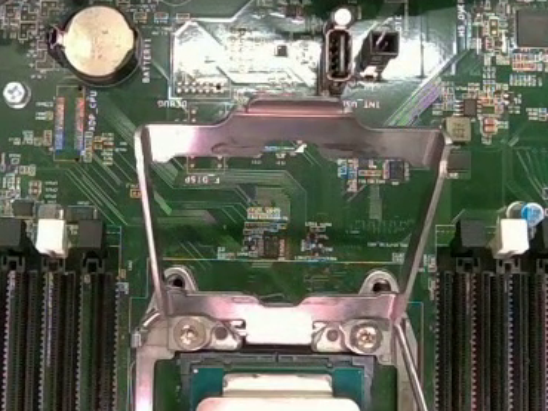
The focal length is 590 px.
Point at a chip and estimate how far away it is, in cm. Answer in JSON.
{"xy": [536, 31], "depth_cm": 16.5}
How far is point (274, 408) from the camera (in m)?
0.15
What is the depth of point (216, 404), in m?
0.15
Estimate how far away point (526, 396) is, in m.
0.15
